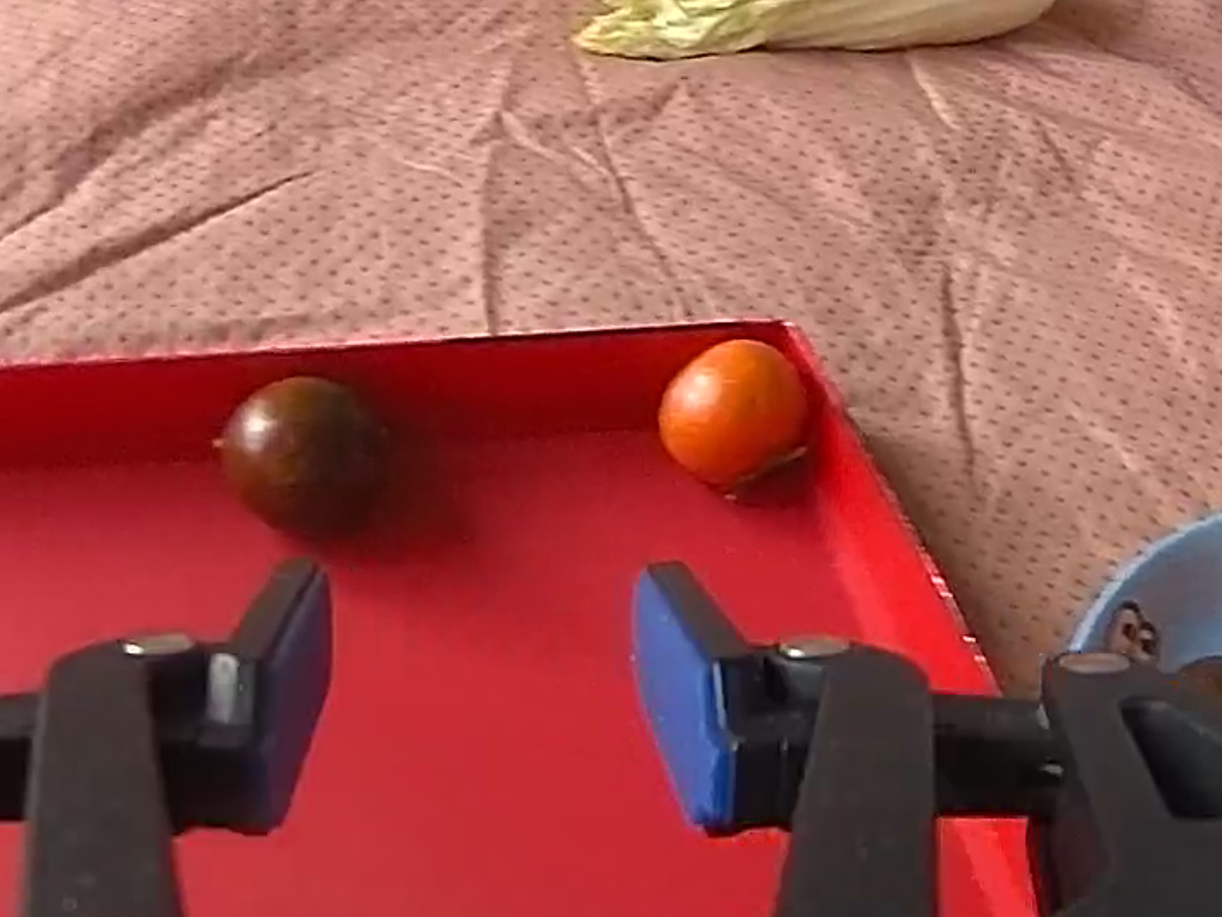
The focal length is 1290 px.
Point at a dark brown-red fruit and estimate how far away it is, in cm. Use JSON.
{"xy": [302, 452], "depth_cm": 30.1}
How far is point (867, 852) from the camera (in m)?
0.071
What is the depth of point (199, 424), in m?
0.328
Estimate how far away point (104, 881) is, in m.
0.067
